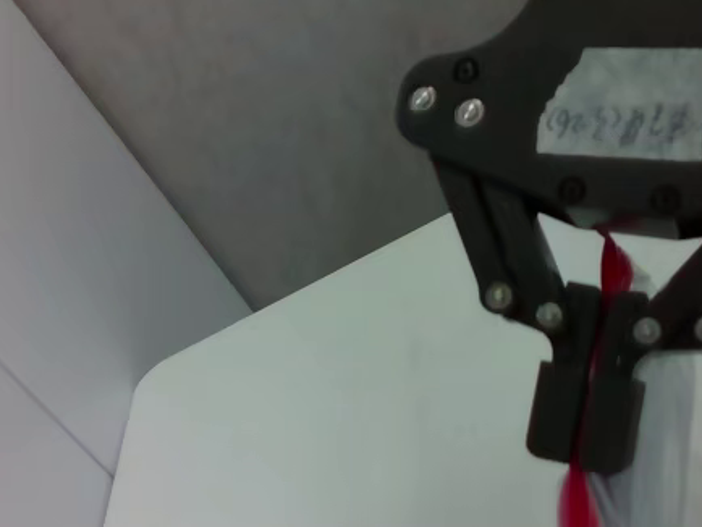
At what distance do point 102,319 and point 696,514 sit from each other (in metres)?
0.508

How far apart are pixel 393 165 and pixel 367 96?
81mm

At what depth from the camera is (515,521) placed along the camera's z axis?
474 mm

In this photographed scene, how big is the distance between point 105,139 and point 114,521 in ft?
1.386

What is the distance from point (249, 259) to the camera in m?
1.074

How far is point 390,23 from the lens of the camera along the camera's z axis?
36.61 inches

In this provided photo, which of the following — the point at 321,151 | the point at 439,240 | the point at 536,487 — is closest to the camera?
the point at 536,487

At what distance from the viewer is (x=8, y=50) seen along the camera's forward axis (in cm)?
85.1

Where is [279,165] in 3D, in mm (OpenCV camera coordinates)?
(-74, -100, 1008)

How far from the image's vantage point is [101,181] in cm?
89.7

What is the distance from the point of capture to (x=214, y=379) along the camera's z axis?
726 millimetres

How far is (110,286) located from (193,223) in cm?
23.3

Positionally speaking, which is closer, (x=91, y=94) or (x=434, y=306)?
(x=434, y=306)

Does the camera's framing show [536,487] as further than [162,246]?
No

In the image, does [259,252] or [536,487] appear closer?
[536,487]

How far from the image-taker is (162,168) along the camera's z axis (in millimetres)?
1008

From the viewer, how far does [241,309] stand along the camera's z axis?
1079 millimetres

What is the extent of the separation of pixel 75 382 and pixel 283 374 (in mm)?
158

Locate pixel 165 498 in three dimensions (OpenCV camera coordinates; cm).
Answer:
(-12.2, 15.6, 64.5)

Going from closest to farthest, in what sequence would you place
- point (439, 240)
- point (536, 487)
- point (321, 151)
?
point (536, 487)
point (439, 240)
point (321, 151)

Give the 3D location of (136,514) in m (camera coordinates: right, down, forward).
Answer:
(-0.143, 0.168, 0.649)

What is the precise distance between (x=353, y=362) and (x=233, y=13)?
0.421m

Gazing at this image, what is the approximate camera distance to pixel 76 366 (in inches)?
28.40
